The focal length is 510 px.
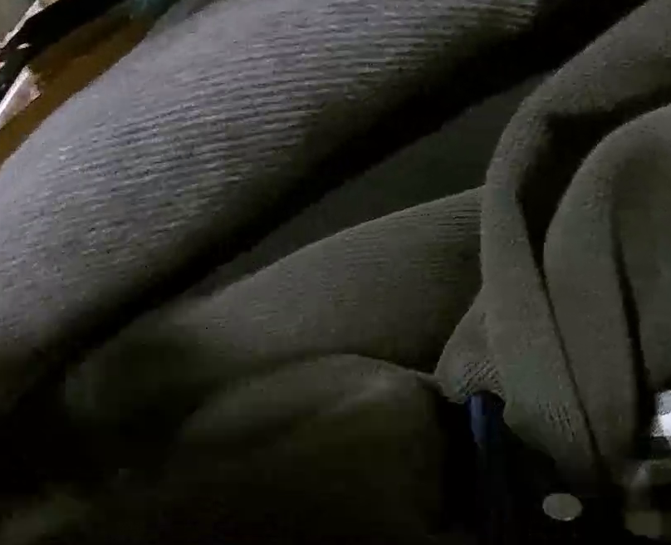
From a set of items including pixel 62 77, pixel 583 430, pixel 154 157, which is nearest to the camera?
pixel 583 430

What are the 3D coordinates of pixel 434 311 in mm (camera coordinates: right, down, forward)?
(27, 10, 137)

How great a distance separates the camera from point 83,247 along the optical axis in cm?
14.4

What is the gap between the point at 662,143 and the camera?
102 mm

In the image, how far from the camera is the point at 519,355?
0.353ft

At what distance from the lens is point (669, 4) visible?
111mm

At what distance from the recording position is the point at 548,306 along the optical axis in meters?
0.108

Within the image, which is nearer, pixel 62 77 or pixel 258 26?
pixel 258 26

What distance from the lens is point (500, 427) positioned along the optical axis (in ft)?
0.337

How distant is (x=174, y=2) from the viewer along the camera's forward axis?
29.00 inches

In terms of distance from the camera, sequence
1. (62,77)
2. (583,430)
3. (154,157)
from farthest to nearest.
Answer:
1. (62,77)
2. (154,157)
3. (583,430)

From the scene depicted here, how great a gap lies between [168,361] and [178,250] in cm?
3.3

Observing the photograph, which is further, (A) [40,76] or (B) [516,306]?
(A) [40,76]

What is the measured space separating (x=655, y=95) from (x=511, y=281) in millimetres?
72

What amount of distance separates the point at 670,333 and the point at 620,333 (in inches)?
0.59

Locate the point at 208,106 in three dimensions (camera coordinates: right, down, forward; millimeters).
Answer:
(-40, -49, 146)

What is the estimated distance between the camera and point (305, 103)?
0.149 meters

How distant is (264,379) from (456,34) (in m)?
0.118

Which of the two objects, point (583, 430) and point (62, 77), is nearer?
point (583, 430)

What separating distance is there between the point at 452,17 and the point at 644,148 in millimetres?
74

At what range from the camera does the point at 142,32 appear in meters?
0.802

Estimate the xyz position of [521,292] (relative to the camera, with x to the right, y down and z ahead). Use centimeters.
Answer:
(4.2, 0.4, 11.1)
